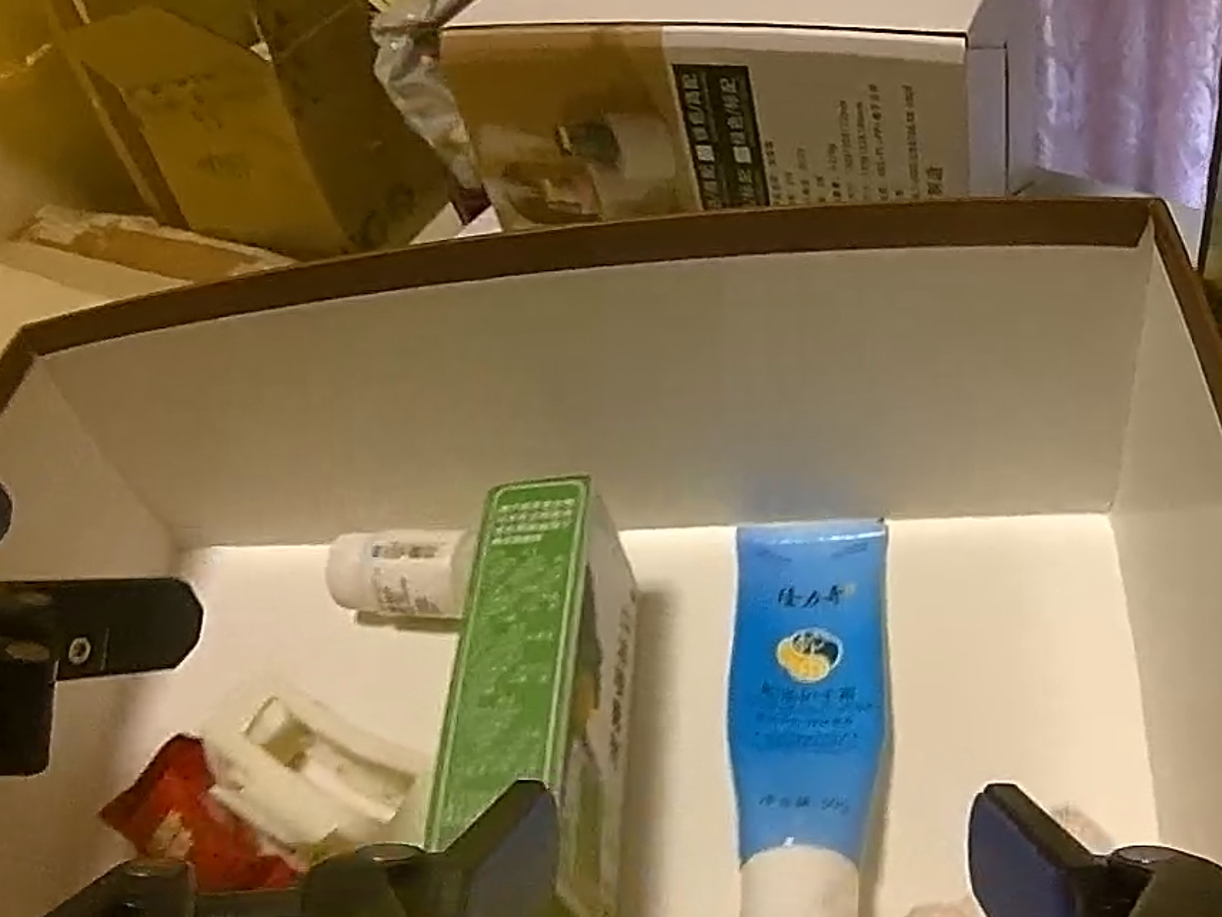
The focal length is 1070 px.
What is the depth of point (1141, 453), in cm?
27.8
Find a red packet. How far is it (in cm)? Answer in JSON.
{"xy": [174, 807], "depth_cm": 26.9}
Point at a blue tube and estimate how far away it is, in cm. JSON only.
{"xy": [804, 689], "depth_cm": 28.9}
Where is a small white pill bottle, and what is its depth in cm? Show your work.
Pixel: (399, 569)
Opposite edges: (398, 618), (400, 531)
Size in pixels = √((400 − 398)² + (618 − 531)²) = 87 px
Real size ≈ 2.7 cm
Distance from the camera = focal length × real size / size in pixels = 1070 × 2.7 / 87 = 33.2 cm
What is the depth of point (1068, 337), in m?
0.266
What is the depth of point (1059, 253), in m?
0.246
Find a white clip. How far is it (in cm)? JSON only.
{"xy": [309, 756], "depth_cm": 28.0}
